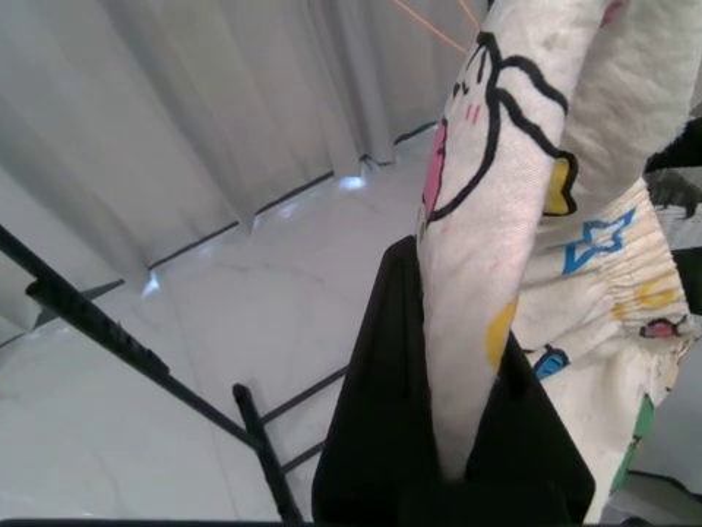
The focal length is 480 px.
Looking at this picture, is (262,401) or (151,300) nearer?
(262,401)

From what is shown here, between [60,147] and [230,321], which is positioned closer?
[60,147]

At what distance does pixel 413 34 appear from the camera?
1475 millimetres

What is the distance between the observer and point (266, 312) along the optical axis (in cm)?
143.6

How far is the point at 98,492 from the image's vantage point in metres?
1.214

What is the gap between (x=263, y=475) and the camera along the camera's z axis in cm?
114.3

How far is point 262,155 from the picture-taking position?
1.562 metres

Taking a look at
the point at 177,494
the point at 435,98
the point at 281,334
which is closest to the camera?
the point at 177,494

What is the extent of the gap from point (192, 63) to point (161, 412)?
0.933 metres

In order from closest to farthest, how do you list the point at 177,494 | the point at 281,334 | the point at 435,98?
the point at 177,494, the point at 281,334, the point at 435,98

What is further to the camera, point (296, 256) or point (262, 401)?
point (296, 256)

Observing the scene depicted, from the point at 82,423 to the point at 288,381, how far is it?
0.590m

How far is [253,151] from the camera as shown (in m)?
1.536

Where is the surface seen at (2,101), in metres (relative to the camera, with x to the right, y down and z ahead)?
(-0.799, -0.372, 1.137)

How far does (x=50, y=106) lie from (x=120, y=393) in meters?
0.776

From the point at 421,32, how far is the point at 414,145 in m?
0.388

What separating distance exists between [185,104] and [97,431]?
0.918 metres

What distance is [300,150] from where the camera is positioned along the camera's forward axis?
1.612 meters

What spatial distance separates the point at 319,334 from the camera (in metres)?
1.348

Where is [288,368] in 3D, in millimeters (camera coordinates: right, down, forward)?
(-166, 285, 1306)

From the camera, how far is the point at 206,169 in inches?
57.05

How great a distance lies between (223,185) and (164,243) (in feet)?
0.998

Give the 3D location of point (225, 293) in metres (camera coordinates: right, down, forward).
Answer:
(-0.388, 0.095, 1.516)
